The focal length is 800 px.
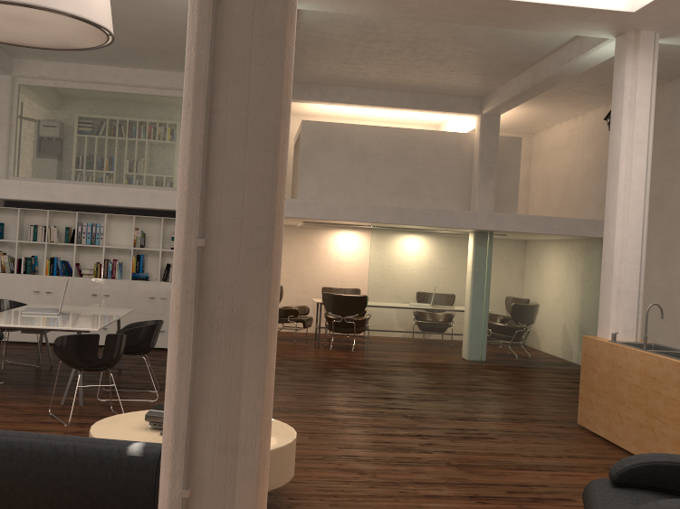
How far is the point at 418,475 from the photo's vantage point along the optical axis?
756cm

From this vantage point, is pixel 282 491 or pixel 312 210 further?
pixel 312 210

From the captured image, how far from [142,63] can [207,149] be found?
41.7ft

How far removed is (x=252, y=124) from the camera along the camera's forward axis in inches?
121

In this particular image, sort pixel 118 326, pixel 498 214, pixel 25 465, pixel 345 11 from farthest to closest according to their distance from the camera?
pixel 498 214
pixel 118 326
pixel 345 11
pixel 25 465

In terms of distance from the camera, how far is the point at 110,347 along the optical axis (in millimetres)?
8854

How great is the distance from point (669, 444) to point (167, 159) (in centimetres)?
1079

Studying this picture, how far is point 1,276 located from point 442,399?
333 inches

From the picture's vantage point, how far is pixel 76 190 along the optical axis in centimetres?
1446

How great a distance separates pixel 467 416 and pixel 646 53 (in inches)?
201

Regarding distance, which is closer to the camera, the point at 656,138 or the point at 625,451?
the point at 625,451

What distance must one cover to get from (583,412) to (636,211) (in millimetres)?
2618

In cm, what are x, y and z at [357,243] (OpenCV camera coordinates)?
(43, -27, 1993)

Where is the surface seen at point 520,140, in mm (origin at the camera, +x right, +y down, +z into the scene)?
(3789, -2399, 16867)

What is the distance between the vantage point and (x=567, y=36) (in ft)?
37.6

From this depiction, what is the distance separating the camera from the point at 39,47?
22.5ft

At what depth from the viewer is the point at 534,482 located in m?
7.55

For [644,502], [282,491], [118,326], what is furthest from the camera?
[118,326]

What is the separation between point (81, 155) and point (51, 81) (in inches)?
59.3

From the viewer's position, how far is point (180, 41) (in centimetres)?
1309

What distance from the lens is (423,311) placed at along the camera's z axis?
15611 millimetres

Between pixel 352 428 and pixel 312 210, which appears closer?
pixel 352 428

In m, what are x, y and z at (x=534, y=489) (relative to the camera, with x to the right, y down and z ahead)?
(1.77, 2.14, 7.32)
